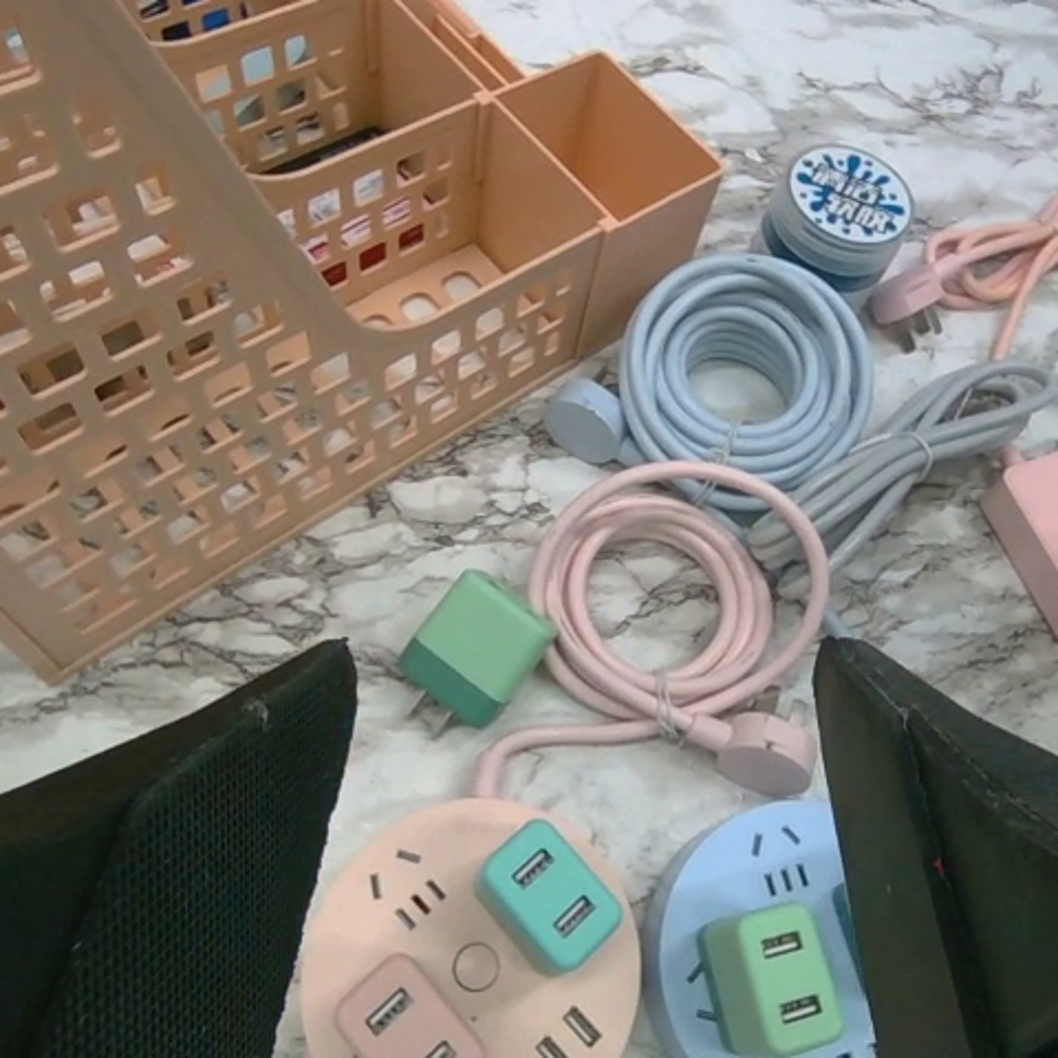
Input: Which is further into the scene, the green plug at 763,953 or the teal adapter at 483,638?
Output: the teal adapter
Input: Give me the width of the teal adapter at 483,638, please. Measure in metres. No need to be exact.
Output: approx. 0.04 m
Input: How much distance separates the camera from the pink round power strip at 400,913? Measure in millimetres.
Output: approx. 306 mm
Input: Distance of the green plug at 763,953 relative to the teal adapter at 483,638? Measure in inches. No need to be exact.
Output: approx. 6 in
